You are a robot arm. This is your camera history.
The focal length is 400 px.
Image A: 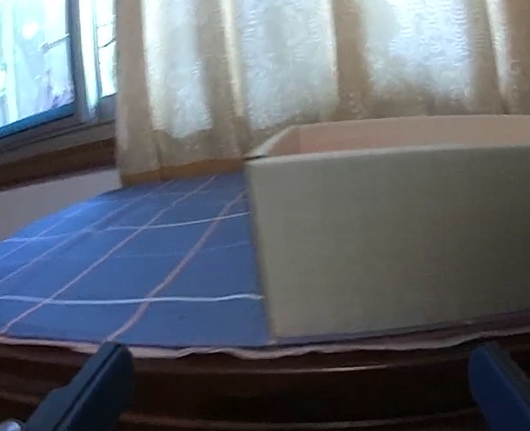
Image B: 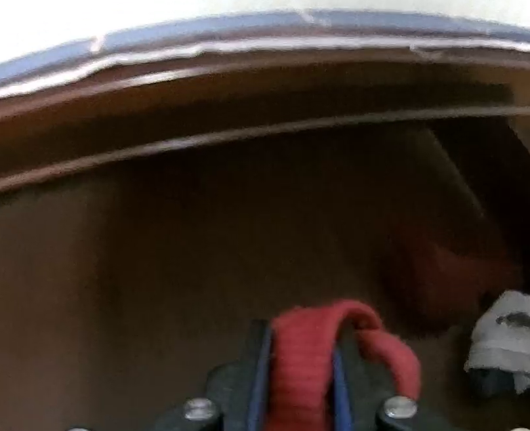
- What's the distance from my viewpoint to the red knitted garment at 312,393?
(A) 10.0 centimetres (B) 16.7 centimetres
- (A)
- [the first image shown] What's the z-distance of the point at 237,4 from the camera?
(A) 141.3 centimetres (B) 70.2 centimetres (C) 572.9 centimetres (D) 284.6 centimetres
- (B)
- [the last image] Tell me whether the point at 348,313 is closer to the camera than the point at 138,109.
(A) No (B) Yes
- (B)
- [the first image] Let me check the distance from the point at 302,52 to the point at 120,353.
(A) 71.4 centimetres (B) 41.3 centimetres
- (A)
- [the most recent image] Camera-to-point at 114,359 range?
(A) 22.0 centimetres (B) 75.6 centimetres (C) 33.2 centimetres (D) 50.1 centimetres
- (A)
